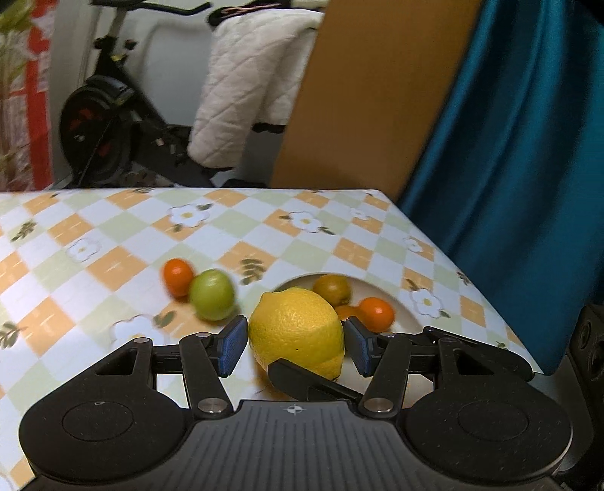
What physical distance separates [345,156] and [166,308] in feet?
1.67

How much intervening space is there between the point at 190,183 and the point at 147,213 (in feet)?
2.45

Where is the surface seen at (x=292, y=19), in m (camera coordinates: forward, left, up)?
(0.541, 0.009, 0.610)

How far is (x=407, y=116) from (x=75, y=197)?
65.3cm

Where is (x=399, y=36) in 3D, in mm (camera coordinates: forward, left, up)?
(418, -211, 449)

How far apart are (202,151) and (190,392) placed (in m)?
0.77

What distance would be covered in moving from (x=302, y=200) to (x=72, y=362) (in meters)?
0.42

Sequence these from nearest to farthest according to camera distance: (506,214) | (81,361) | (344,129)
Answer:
(81,361) < (506,214) < (344,129)

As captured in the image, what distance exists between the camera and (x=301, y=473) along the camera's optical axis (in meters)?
0.04

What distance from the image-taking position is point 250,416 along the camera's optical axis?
2.24 inches

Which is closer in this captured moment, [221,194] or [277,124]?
[221,194]

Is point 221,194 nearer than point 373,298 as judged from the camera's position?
No

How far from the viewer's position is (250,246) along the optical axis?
357 mm

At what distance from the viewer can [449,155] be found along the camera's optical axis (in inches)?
21.34

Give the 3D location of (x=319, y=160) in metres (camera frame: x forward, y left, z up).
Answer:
(0.623, -0.053, 0.219)

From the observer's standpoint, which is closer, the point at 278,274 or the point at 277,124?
the point at 278,274

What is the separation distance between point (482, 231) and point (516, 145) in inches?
7.85

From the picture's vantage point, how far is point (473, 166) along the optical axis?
1.662 feet

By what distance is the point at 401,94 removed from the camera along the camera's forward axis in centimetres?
50.2

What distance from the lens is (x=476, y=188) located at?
50.9 cm

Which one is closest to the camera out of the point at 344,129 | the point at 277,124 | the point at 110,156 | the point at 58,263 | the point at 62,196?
the point at 58,263

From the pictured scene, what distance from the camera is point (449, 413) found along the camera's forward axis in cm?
5.1

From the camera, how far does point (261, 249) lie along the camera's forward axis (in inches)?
14.24
